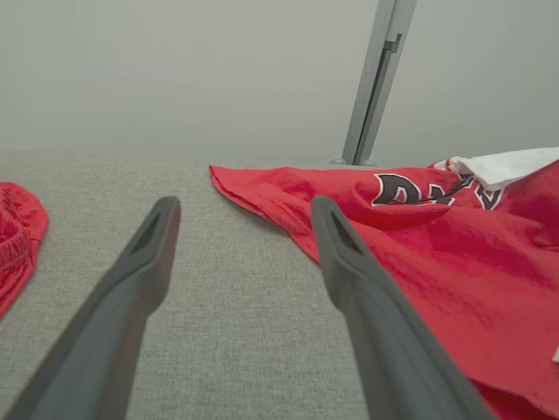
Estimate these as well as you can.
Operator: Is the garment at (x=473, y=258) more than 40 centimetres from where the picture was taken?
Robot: No
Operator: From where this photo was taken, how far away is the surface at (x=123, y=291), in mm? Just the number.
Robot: 70
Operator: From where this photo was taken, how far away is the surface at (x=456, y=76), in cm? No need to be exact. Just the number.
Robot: 68
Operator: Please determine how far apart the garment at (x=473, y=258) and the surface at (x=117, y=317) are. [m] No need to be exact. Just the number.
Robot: 0.29
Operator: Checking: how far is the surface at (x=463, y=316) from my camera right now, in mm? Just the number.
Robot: 243
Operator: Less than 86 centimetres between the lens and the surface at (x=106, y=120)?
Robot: Yes
